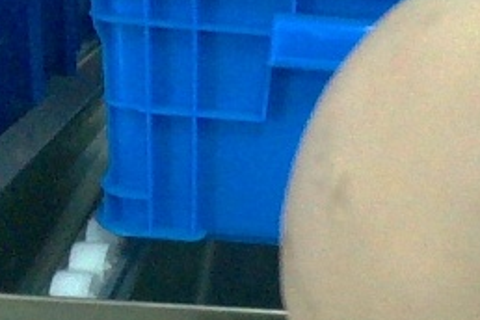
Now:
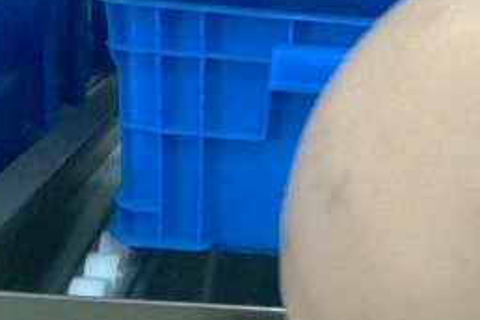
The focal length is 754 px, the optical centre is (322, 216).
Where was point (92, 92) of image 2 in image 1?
[82, 63]
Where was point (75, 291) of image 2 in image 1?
[58, 286]
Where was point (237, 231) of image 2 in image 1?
[235, 219]
